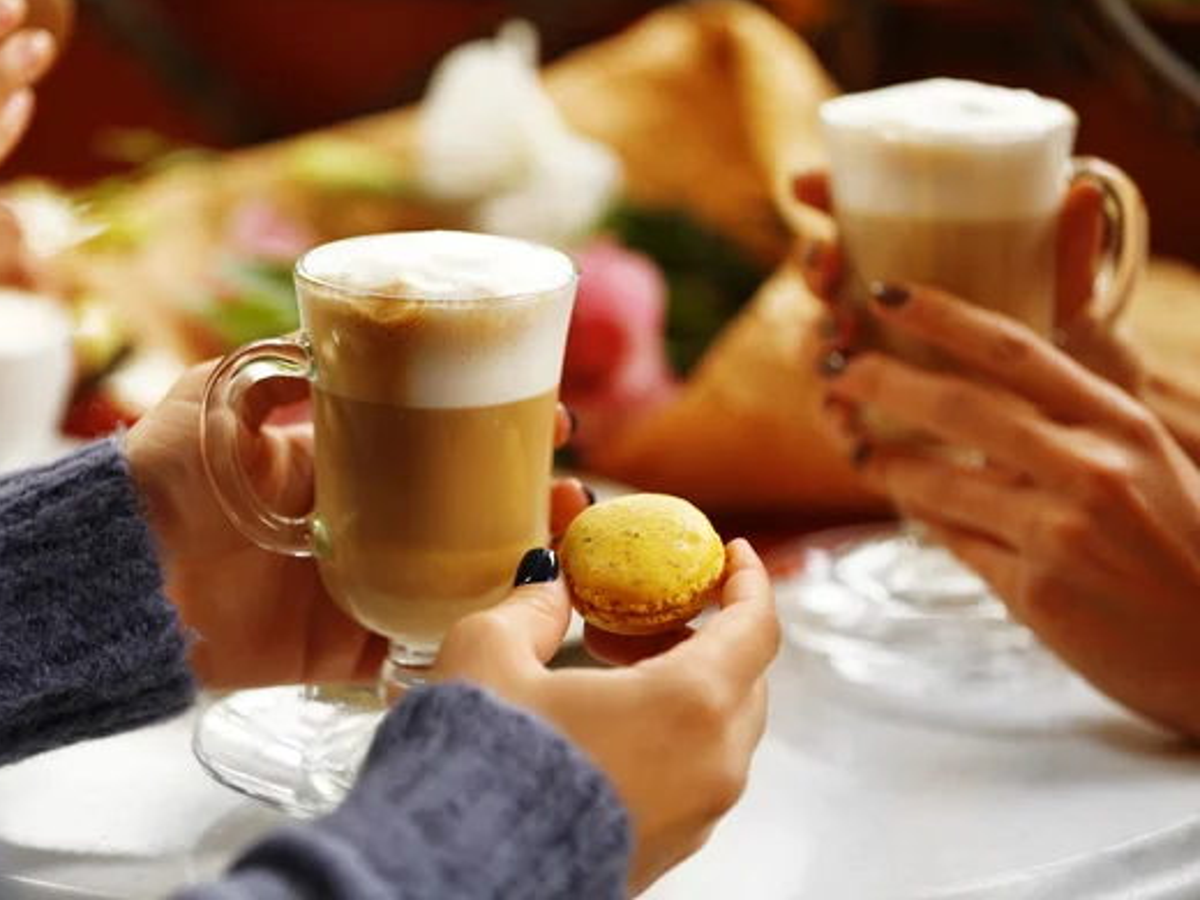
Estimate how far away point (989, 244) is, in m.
0.92
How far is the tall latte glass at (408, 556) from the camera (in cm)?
79.9
